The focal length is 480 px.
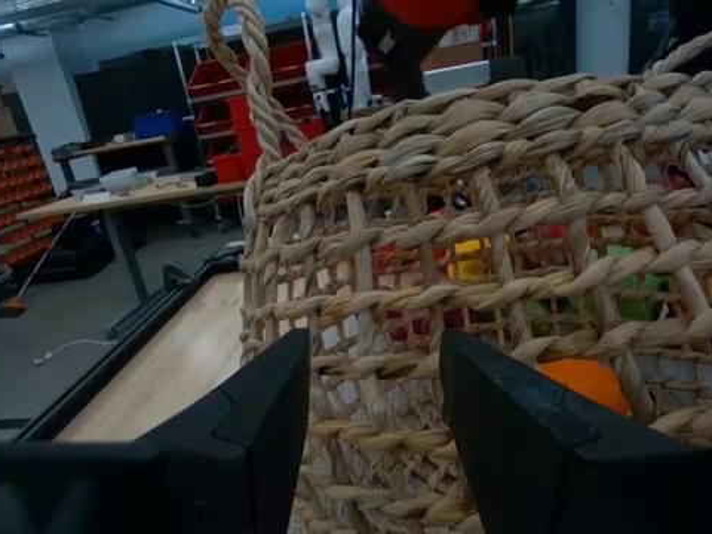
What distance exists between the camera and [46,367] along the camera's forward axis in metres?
2.481

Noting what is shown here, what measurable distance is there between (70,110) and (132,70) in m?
0.776

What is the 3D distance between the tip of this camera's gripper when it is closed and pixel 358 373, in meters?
0.053

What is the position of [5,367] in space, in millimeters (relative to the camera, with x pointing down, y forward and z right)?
(558, 2583, -1956)

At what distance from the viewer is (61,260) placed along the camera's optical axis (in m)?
3.898

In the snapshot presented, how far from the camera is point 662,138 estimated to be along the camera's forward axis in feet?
0.497

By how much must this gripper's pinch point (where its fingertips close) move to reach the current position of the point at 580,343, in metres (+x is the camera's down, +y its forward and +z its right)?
(0.001, 0.026, 0.056)

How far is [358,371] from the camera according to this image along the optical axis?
160 mm

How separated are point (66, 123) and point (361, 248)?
5458 millimetres

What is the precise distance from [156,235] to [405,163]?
185.39 inches

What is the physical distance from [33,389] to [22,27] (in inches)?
152.36

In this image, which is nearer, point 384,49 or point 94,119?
point 384,49

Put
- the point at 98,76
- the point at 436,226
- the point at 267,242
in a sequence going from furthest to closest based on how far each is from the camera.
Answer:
the point at 98,76 → the point at 267,242 → the point at 436,226

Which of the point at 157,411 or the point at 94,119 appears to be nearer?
the point at 157,411

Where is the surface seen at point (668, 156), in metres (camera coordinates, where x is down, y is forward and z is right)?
(-0.035, 0.155, 0.099)

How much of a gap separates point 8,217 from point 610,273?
4.918 m

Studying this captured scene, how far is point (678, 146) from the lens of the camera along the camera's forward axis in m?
0.154

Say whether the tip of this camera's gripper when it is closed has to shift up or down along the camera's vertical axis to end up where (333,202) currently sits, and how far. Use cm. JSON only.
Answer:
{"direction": "up", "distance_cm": 4.4}

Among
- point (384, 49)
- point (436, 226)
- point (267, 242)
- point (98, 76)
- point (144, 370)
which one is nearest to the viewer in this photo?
point (436, 226)

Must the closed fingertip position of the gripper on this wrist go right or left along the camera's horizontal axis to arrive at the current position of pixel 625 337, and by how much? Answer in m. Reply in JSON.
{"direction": "right", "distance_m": 0.067}

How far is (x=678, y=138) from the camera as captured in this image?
15.3cm

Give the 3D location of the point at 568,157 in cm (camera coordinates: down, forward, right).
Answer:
(-3.4, 15.1, 6.6)

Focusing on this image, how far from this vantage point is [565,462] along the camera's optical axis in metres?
0.059

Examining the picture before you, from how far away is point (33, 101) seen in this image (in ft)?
14.993

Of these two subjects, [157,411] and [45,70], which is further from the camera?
[45,70]

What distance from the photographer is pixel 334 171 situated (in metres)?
0.178

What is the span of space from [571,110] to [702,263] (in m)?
0.059
